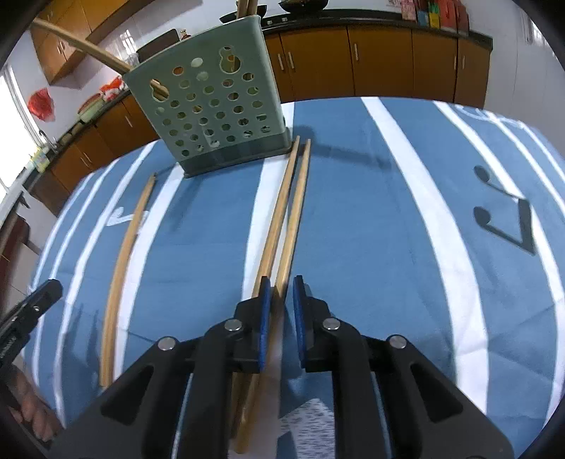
Operator: Out of point (x=338, y=105) and point (x=126, y=358), which one is the farther away?
Robot: point (x=338, y=105)
Operator: Please report the distance between the lens and point (x=425, y=121).
Robot: 21.6cm
Operator: How far does point (x=398, y=305) lie from the point of view of this shot?
Robot: 11.0cm
Operator: What's the additional depth of point (x=378, y=97) compared with point (x=236, y=302)?
Robot: 13.6cm
Operator: Depth estimate for point (x=127, y=255), please.
Robot: 18.3cm
Operator: Straight-line distance, point (x=338, y=105) to point (x=378, y=97)?
Robot: 7.9cm
